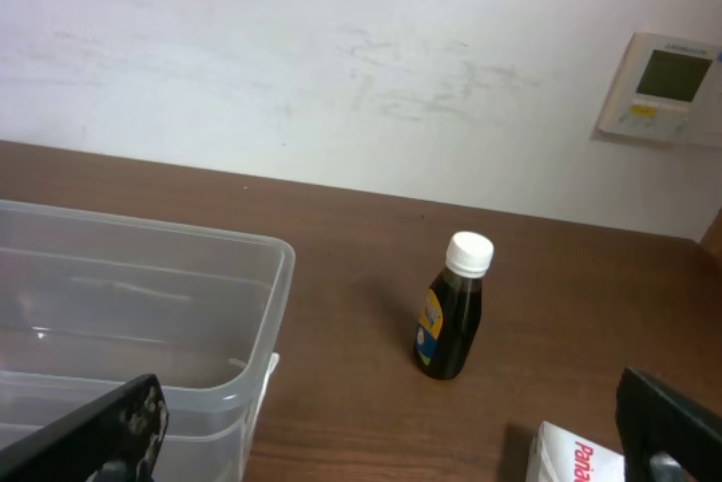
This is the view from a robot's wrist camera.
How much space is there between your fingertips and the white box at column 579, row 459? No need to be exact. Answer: Distance is 0.23 m.
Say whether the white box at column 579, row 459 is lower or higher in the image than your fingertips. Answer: The white box at column 579, row 459 is lower in the image.
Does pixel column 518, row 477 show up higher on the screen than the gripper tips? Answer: No.
